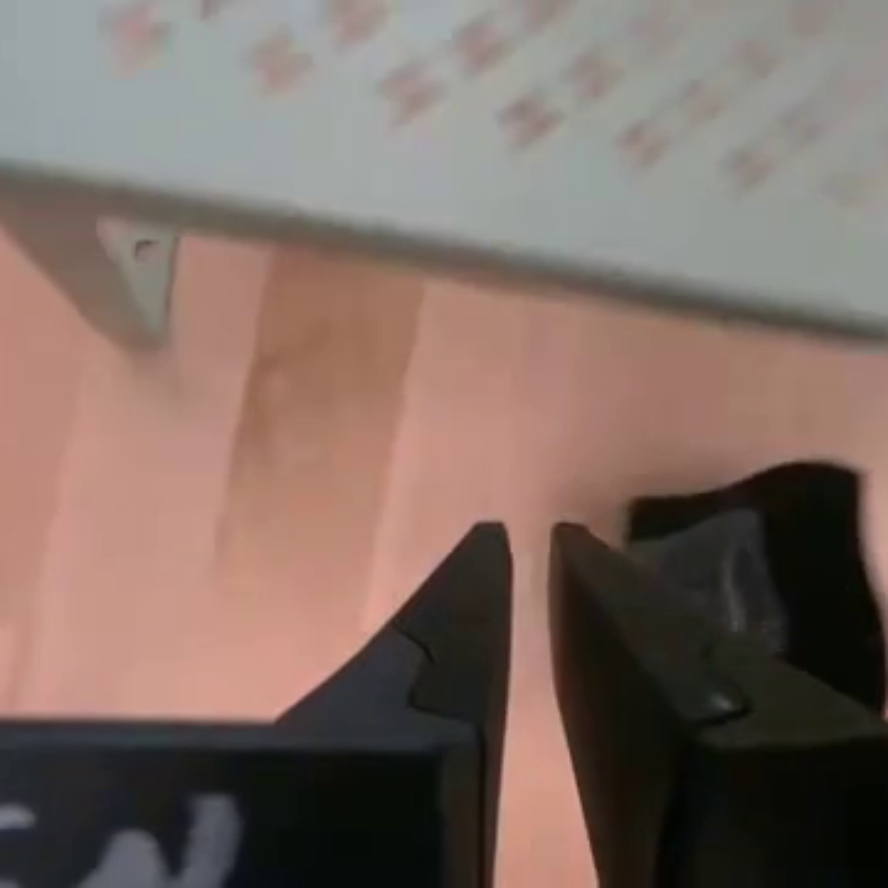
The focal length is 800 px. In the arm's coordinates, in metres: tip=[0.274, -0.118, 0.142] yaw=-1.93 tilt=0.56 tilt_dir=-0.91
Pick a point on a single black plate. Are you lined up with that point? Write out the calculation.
Single black plate: pixel (773, 580)
Going straight down, the gripper lands at: (336, 551)
Gap right in the image ≈ 0.147 m
Gap up in the image ≈ -0.011 m
Image right, in the arm's axes = (cos(yaw), sin(yaw)) = (cos(-1.93), sin(-1.93)) = (-0.352, -0.936)
Image up, in the arm's axes = (-sin(yaw), cos(yaw)) = (0.936, -0.352)
Move = gap right * image right + gap up * image up = 0.147 * (-0.352, -0.936) + (-0.011) * (0.936, -0.352) = (-0.062, -0.134) m
New position = tip + move = (0.274, -0.118) + (-0.062, -0.134) = (0.212, -0.252) m
Length of the move = sqrt((-0.062)^2 + (-0.134)^2) = 0.148 m
Lined up (within 0.02 m)? 0.148 >= 0.02, so no
